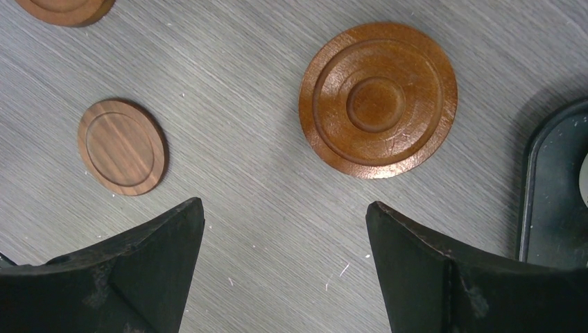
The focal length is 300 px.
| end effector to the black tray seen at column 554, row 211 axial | 0.034 m |
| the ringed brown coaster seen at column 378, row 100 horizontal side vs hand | Right |
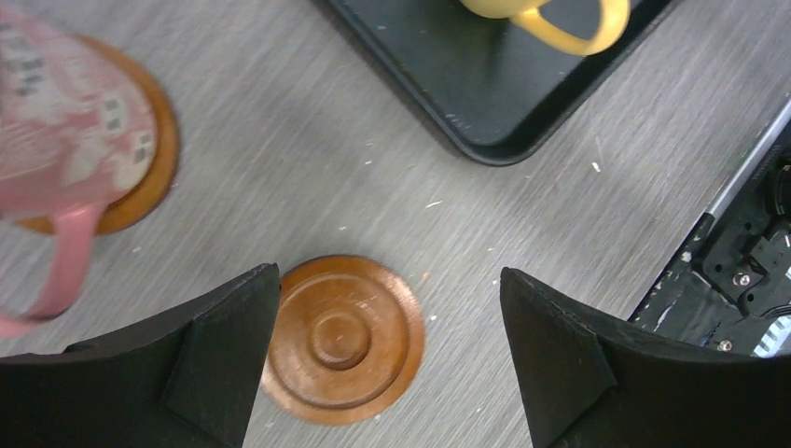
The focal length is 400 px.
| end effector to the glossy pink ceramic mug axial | 0.040 m |
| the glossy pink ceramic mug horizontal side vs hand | Left |
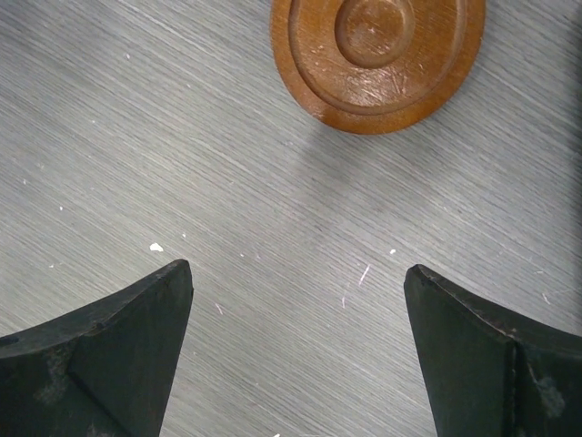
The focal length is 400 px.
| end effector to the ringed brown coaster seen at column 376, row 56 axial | 0.120 m |
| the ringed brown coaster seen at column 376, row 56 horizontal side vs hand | Right |
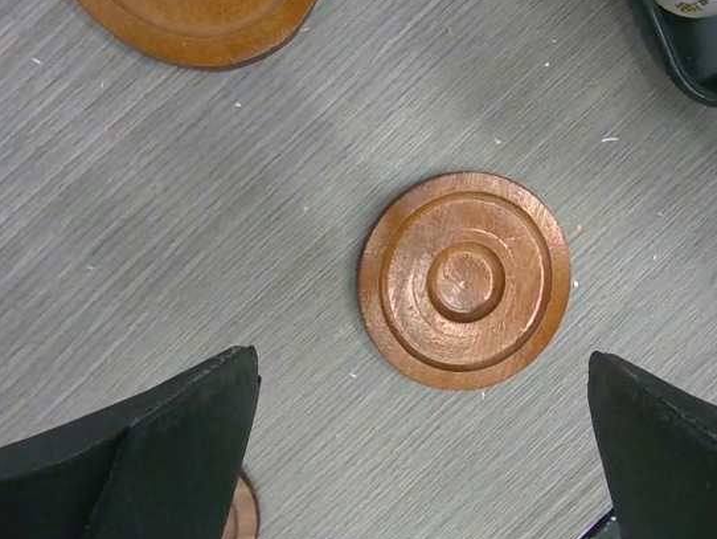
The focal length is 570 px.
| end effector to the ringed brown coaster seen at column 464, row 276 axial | 0.108 m |
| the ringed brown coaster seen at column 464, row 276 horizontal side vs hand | Right |
